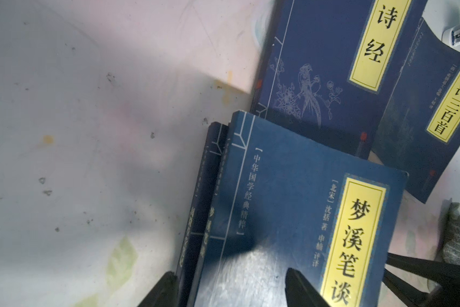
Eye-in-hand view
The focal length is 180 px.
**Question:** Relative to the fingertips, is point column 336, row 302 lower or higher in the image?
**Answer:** lower

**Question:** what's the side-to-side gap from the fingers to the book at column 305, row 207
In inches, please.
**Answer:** 1.8 to the right

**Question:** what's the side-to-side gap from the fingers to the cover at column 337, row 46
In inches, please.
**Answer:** 3.7 to the right

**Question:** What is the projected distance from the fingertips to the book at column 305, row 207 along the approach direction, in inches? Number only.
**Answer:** 1.2

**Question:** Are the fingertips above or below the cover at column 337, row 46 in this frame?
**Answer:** below

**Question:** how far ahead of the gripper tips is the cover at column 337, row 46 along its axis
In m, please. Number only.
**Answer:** 0.129

